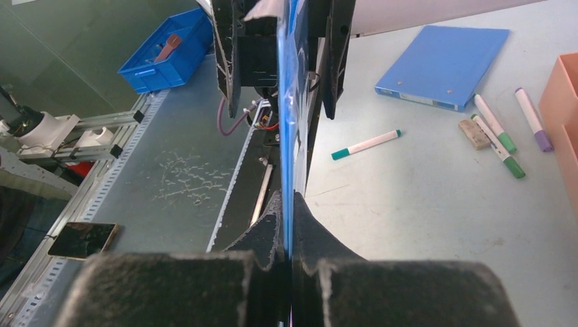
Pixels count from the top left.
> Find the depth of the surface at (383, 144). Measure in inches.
19.8 in
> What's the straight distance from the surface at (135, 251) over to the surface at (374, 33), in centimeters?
70.4 cm
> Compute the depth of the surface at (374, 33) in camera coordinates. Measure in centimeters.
70.4 cm
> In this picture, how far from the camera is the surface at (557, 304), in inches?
12.2 in
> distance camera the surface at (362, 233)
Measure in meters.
0.426 m
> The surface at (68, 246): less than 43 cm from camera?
Nope
